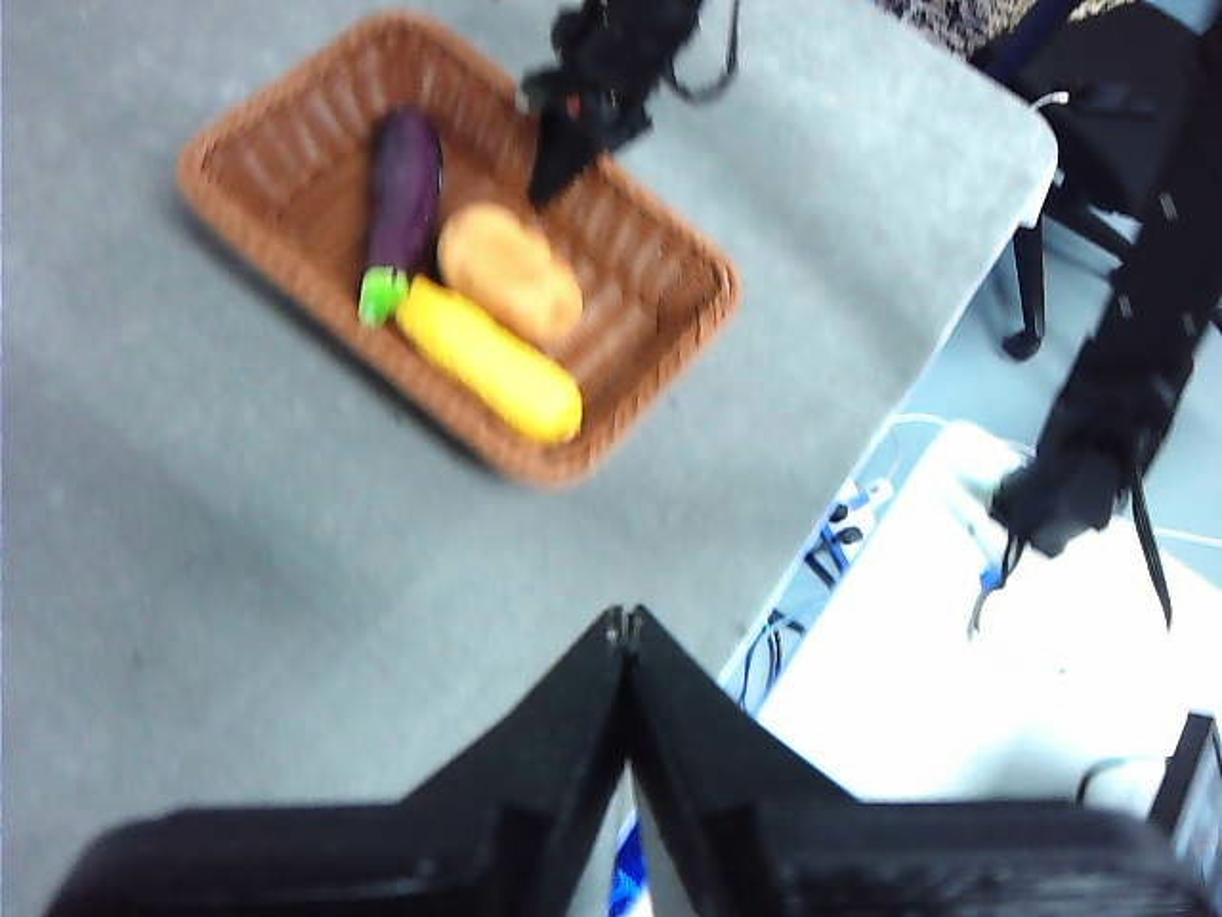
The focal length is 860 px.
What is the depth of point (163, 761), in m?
0.432
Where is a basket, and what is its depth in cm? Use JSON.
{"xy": [277, 172], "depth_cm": 57.3}
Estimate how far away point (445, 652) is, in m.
0.485
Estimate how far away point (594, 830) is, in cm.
10.0
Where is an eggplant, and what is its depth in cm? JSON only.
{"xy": [405, 144], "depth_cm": 58.0}
